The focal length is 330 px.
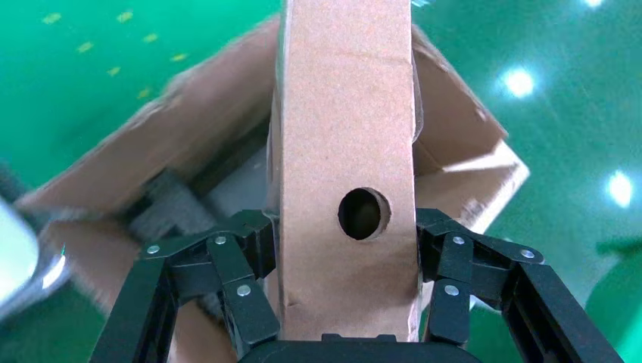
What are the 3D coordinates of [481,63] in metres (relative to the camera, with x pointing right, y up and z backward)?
(0.299, 0.230, -0.619)

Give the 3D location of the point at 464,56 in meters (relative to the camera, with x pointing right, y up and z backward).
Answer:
(0.264, 0.241, -0.613)

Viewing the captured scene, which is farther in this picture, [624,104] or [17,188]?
[624,104]

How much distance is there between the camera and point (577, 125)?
646 mm

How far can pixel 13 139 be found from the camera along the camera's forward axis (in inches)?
18.85

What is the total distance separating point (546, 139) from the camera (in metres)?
0.632

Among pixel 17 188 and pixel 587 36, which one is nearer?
pixel 17 188

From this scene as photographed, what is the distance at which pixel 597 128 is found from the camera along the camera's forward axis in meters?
0.652

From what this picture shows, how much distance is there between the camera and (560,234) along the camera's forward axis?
62.4 cm

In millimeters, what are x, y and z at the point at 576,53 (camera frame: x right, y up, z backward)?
(511, 266, -659)

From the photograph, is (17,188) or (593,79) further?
(593,79)

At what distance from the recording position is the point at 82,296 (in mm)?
473

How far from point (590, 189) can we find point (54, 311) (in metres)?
0.938

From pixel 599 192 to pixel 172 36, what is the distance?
2.744 ft

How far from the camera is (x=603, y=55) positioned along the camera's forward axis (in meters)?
0.669

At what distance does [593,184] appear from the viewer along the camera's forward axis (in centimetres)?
64.2

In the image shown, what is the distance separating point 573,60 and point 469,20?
237 mm

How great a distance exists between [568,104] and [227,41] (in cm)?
65.7

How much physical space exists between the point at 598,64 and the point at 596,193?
0.870 feet

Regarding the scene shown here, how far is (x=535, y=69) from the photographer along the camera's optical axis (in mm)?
639

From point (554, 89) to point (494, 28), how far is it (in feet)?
0.557
